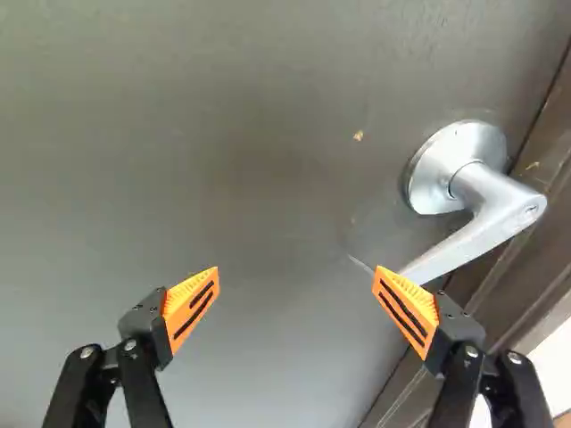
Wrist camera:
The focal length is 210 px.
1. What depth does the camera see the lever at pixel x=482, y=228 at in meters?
Around 0.139 metres.
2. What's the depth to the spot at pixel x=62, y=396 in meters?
Around 0.080 metres.
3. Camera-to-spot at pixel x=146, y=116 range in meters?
Around 0.142 metres.
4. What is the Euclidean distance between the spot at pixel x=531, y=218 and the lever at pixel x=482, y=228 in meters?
Around 0.033 metres.
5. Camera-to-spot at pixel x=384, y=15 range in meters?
Around 0.127 metres.
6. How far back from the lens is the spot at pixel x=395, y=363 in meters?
Around 0.387 metres.
